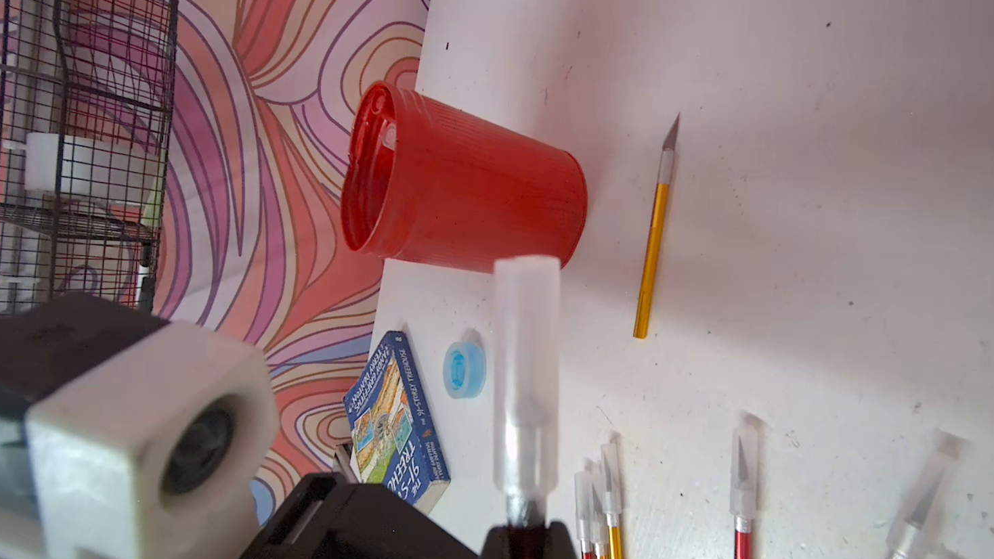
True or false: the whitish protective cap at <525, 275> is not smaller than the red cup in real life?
false

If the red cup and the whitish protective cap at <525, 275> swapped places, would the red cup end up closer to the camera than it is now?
yes

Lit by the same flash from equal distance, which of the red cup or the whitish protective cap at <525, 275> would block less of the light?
the whitish protective cap

